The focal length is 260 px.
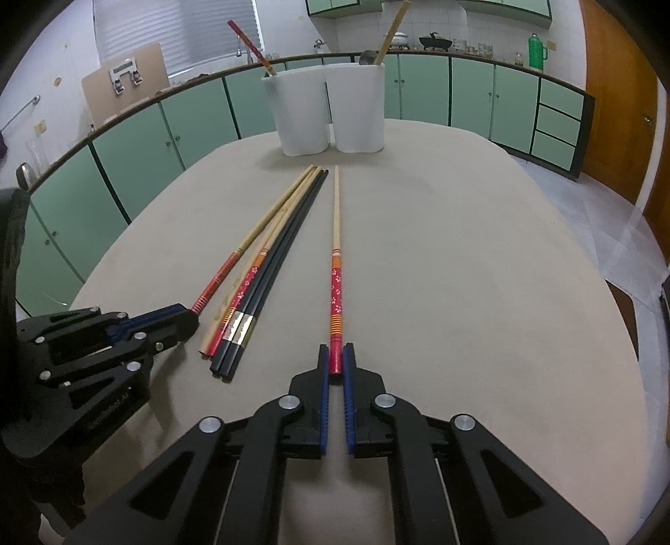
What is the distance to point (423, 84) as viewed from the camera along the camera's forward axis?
1577 millimetres

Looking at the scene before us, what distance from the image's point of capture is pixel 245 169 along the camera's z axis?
0.321 metres

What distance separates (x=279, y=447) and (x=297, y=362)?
6.6 cm

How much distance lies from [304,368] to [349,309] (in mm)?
42

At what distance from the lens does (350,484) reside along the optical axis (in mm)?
84

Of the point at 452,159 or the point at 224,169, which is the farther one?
the point at 224,169

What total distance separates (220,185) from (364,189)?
0.636ft

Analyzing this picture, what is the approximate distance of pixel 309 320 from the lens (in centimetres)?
14.4

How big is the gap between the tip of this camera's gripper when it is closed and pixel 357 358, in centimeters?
1.1

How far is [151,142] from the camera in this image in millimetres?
962

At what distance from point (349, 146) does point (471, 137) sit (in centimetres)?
22.0

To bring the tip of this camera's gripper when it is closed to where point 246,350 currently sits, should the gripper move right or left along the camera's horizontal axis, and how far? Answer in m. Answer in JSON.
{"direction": "left", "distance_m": 0.051}

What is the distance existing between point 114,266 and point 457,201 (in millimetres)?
377

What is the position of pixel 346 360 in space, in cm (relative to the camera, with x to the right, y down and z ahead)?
(0.5, 3.2, 10.7)

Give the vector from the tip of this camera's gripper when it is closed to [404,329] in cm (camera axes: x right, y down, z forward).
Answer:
(3.5, -1.3, 0.2)

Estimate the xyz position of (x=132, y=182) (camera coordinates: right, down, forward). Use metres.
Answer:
(-1.091, -0.559, 0.982)

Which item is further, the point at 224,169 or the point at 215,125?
the point at 215,125

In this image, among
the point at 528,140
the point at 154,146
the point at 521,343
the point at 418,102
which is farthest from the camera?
the point at 418,102

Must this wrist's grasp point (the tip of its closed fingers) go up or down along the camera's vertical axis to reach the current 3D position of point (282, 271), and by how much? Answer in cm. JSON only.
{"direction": "up", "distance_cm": 4.7}

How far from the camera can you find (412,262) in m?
0.163

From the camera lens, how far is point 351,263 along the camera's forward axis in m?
0.169

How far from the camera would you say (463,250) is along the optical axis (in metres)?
0.165

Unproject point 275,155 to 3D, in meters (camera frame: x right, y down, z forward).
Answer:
(-0.088, -0.191, 0.337)

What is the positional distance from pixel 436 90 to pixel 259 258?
7.509 feet

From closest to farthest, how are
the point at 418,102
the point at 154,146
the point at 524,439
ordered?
the point at 524,439 < the point at 154,146 < the point at 418,102

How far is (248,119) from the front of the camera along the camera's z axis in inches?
53.45

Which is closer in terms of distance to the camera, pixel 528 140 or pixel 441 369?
pixel 441 369
